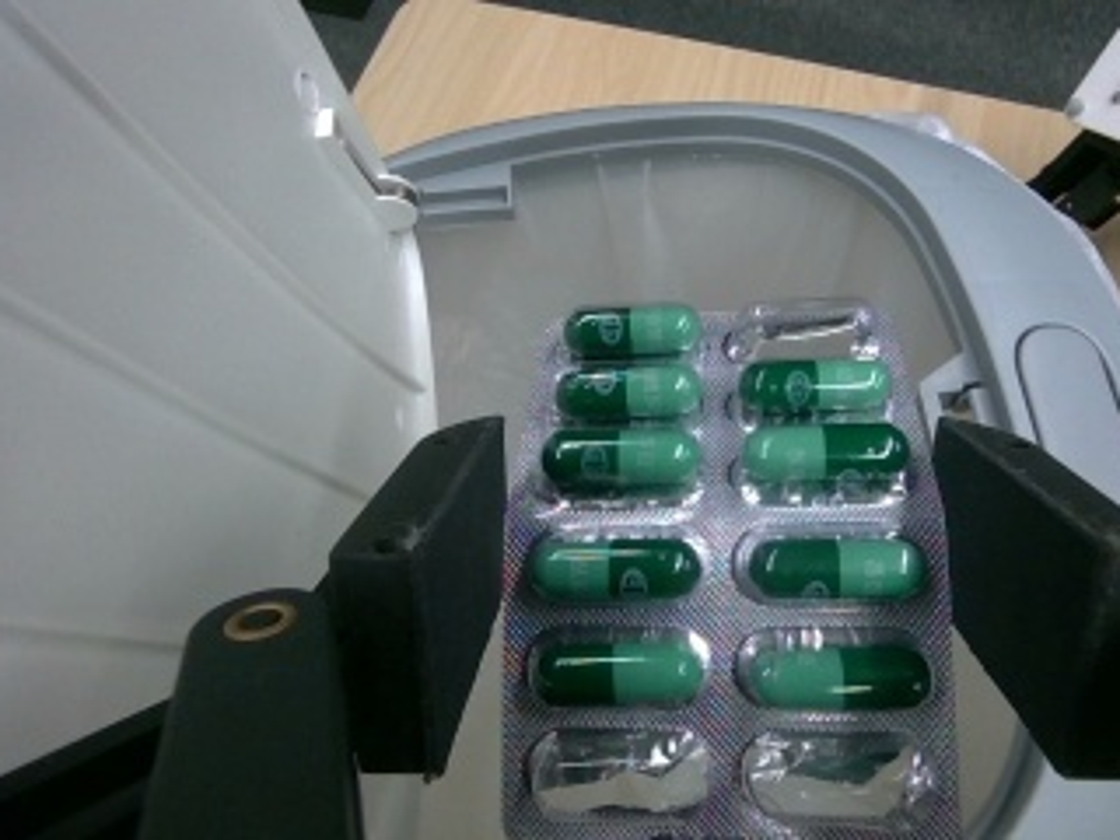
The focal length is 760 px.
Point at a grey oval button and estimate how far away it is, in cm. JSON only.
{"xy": [1065, 376], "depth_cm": 15.8}
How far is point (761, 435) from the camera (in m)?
0.09
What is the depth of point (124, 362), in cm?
9.7
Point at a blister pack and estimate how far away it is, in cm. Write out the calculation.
Position in the image: (729, 691)
Edge pixels: (507, 571), (947, 568)
Size in the image = sqrt((947 - 507)^2 + (571 - 568)^2) = 440 px
Physical size: about 5.1 cm
Distance from the camera = focal length * physical size / size in the image = 760 * 5.1 / 440 = 8.8 cm
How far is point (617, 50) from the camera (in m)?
0.53
